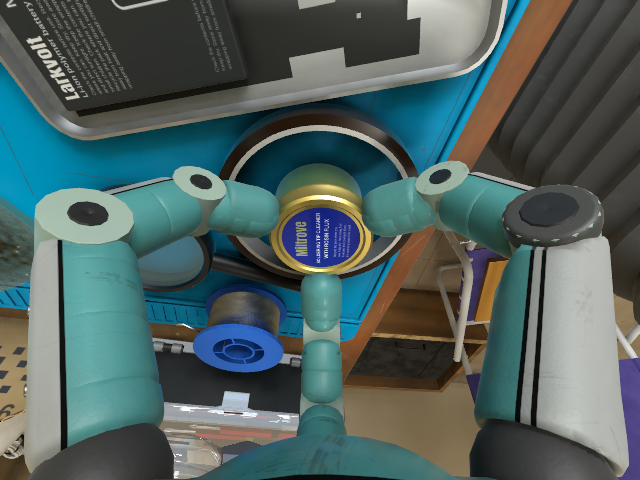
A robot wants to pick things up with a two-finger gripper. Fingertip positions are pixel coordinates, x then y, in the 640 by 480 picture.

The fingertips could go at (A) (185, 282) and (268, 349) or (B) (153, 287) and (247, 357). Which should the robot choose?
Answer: A

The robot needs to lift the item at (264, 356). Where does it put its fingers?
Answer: [[175, 306], [303, 324]]

